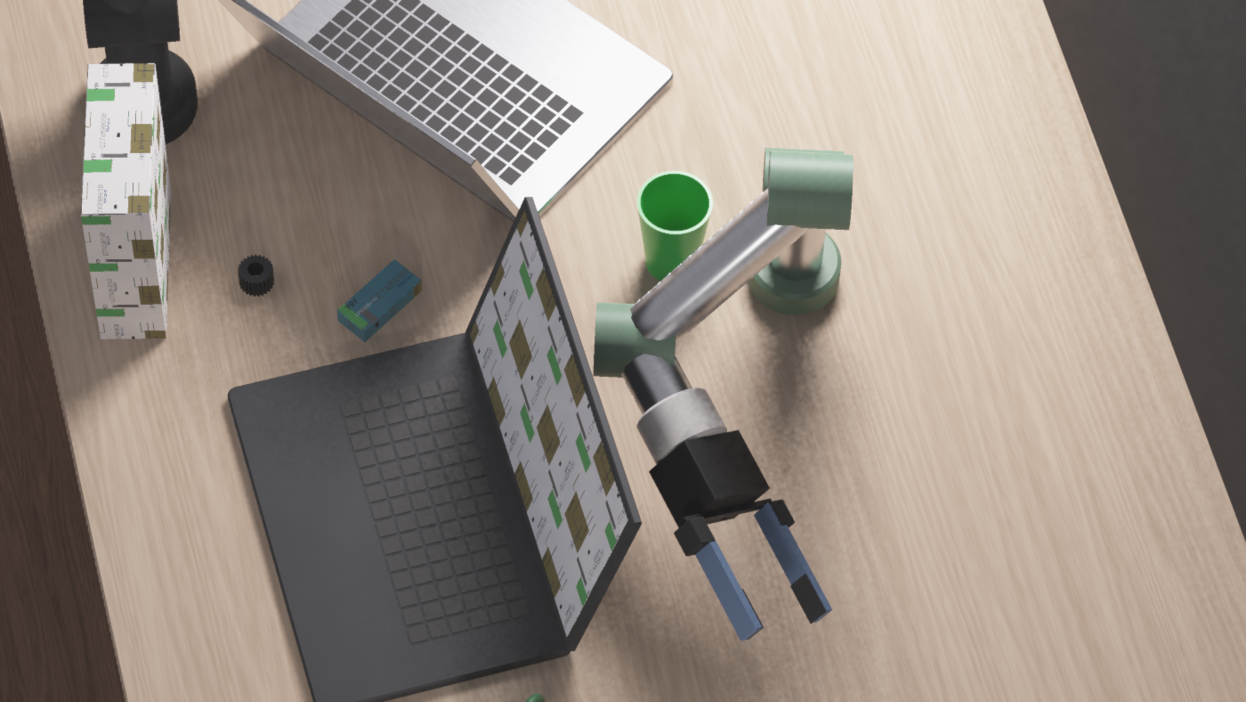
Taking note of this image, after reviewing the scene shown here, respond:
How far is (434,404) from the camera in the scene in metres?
4.01

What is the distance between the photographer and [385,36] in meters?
4.23

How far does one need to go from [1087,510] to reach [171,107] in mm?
966

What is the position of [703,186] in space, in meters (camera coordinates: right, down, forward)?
(0.076, -0.155, 4.037)

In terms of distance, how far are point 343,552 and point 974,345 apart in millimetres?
636

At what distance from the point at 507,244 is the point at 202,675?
1.581 ft

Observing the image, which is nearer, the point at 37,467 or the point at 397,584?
the point at 397,584

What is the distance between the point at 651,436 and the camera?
383.3cm

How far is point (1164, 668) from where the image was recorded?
3.90 metres

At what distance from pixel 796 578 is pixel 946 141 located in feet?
1.85

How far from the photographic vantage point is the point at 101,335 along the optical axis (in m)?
4.05

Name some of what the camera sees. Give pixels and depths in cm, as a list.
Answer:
- laptop (442, 493): 396.0 cm

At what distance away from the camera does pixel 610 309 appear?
386.3 centimetres

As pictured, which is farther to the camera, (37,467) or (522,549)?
(37,467)

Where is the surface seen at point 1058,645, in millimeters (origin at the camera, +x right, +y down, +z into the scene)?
(397, 268, 3905)

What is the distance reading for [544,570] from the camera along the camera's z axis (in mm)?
3916

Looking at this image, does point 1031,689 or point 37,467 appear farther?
point 37,467

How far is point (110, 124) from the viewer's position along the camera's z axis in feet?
12.87
